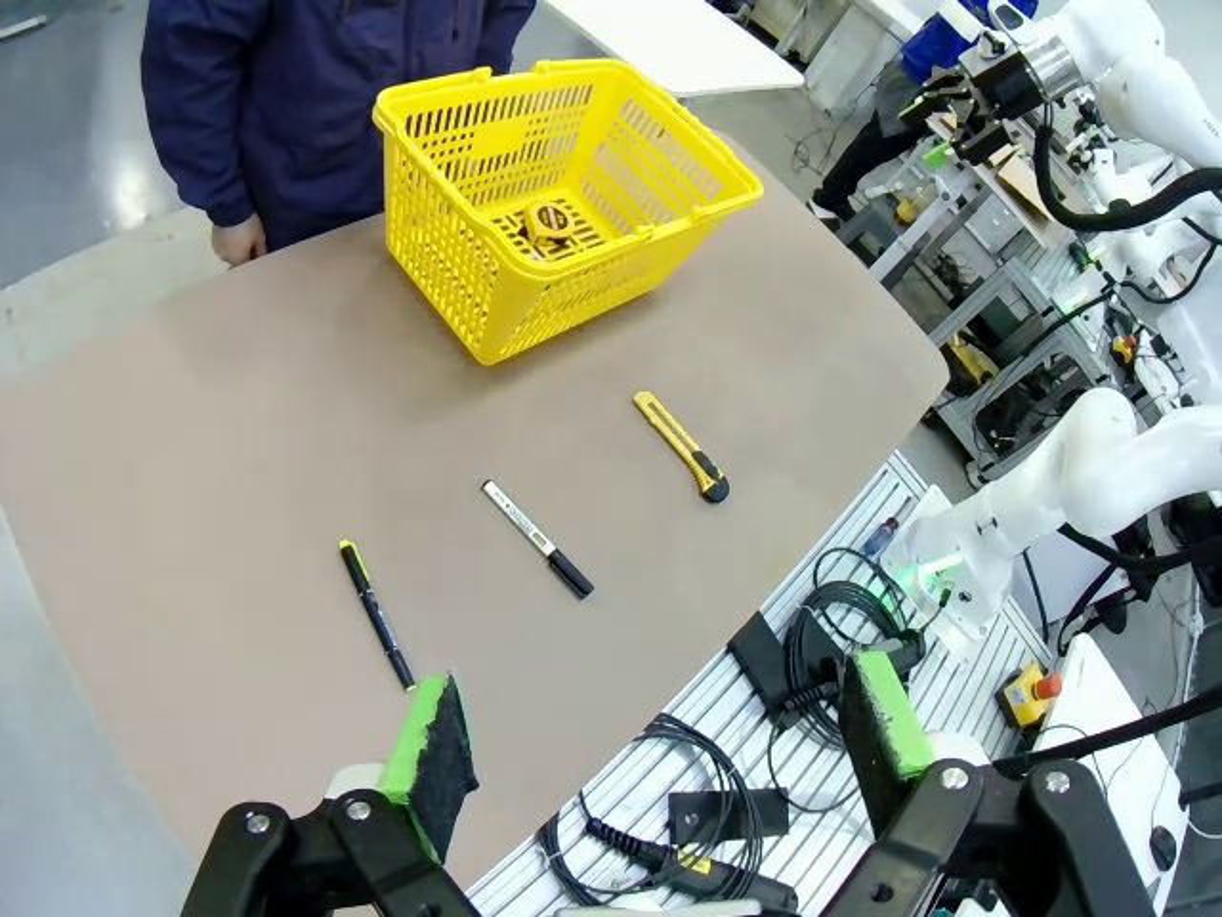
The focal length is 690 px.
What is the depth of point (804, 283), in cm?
98.4
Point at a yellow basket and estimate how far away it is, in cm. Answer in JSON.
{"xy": [579, 138], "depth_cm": 79.6}
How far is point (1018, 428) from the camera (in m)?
2.305
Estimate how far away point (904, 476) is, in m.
1.090
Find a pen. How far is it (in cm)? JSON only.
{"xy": [350, 553], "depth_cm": 53.7}
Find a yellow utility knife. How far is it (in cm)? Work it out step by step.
Pixel: (715, 488)
Edges: (645, 392), (722, 499)
Apparent span = √((722 - 645)² + (499 - 392)²) = 132 px
Real span ≈ 14.1 cm
Depth = focal length × real span / apparent span = 690 × 14.1 / 132 = 73.7 cm
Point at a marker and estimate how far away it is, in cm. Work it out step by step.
Pixel: (558, 562)
Edges: (484, 483), (587, 593)
Apparent span = √((587 - 484)² + (593 - 483)²) = 151 px
Real span ≈ 13.6 cm
Depth = focal length × real span / apparent span = 690 × 13.6 / 151 = 62.1 cm
